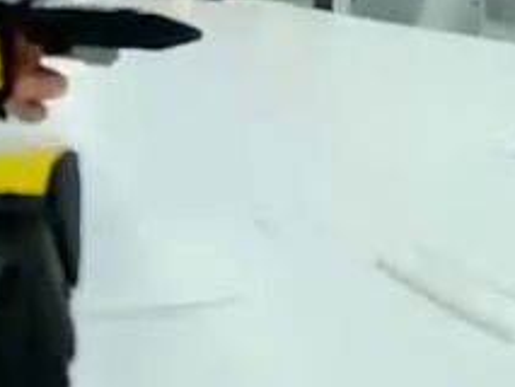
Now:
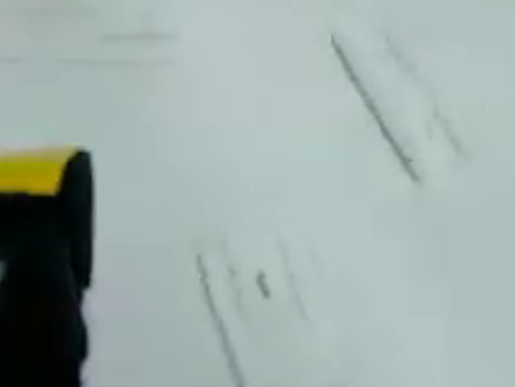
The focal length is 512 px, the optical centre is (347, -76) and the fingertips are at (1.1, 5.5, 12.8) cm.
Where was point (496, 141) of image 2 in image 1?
out of view
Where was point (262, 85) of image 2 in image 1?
[330, 313]
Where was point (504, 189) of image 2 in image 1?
out of view
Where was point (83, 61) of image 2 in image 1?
[148, 321]
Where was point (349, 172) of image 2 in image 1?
[445, 355]
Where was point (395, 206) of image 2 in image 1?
[499, 369]
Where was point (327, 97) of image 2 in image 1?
[390, 307]
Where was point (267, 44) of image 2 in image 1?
[319, 281]
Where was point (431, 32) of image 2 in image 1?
[457, 236]
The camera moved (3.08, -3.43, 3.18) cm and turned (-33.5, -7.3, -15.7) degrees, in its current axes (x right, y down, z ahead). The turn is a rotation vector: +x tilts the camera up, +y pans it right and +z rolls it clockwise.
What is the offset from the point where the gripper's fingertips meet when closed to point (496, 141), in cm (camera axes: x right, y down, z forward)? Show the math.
Match in image 1: out of view, so can't triangulate
Depth by eye ≈ 25.6 cm
Right of the camera ≈ 8.2 cm
Down from the camera ≈ 12.0 cm
From the fingertips = (right, down, depth) - fingertips = (8.2, 12.0, 25.6) - (1.1, 5.5, 12.8) = (7.1, 6.5, 12.8) cm
Between the fingers? no
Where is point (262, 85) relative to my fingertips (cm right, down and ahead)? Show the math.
Match in image 1: (330, 313)
Lens distortion: too large to triangulate
Depth by eye ≈ 24.7 cm
Right of the camera ≈ -4.3 cm
Down from the camera ≈ 8.2 cm
From the fingertips = (right, down, depth) - fingertips = (-4.3, 8.2, 24.7) - (1.1, 5.5, 12.8) = (-5.4, 2.7, 11.9) cm
Between the fingers? no
